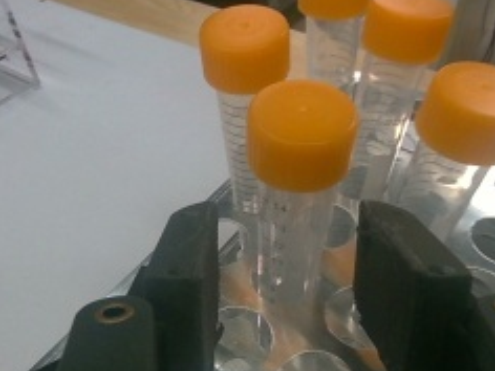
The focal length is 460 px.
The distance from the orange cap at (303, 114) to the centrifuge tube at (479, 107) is 0.034m.
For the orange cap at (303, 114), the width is 0.019m.
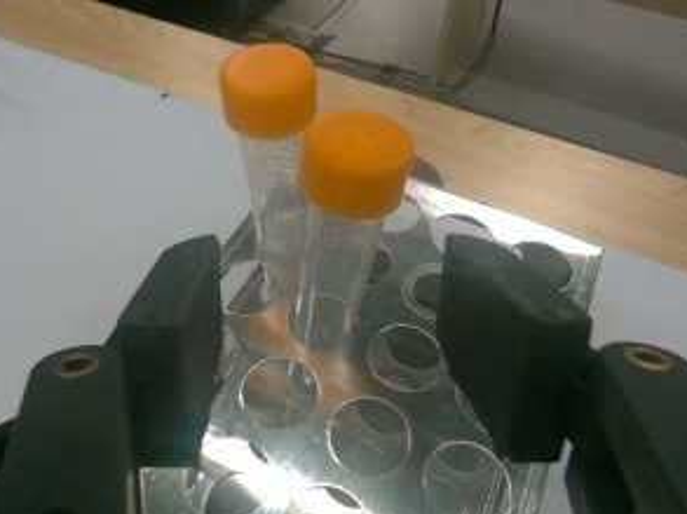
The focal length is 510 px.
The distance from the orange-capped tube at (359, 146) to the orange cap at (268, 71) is 0.031m.
